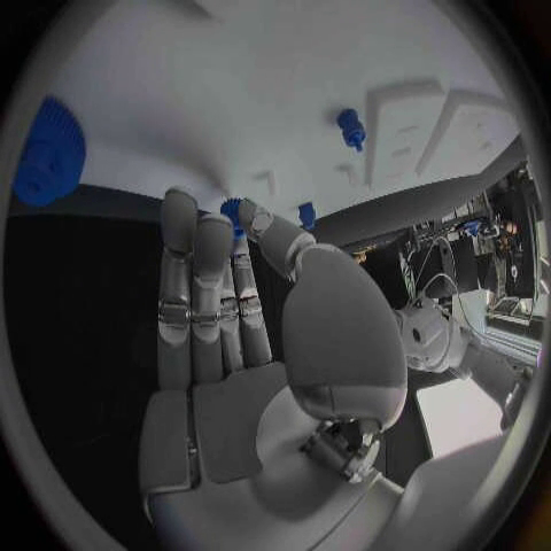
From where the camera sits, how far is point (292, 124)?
0.076 m

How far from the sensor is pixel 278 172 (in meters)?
0.119

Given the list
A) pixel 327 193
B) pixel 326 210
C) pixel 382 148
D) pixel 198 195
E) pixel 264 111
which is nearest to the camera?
pixel 264 111

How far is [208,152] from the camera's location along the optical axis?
82 millimetres

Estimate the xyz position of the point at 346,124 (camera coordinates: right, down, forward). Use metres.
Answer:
(0.044, -0.071, 0.069)

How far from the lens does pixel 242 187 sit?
12.8 centimetres

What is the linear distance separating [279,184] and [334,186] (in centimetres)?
6.6

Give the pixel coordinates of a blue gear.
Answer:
[48,153]

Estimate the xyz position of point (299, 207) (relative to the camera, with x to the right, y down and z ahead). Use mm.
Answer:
(35, -69, 187)

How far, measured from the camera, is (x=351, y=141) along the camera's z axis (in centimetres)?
7.2

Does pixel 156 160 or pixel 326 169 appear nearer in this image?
pixel 156 160

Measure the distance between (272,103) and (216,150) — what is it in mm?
43

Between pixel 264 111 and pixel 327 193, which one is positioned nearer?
pixel 264 111

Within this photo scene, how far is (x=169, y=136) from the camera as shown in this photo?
61mm

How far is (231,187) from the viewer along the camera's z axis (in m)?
0.124

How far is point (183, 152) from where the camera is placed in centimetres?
7.5

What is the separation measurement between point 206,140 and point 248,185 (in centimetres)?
5.6
